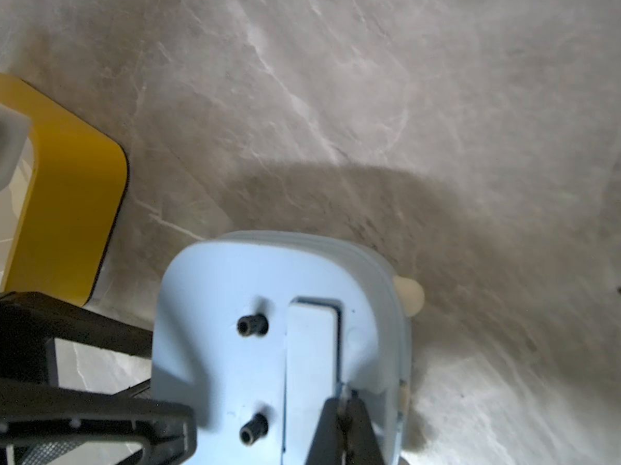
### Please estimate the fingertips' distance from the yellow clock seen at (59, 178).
0.165 metres away.

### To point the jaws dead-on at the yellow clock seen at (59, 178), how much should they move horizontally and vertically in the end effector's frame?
Go 0.134 metres to the left and 0.030 metres up.

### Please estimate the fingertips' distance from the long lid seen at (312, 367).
0.015 metres away.

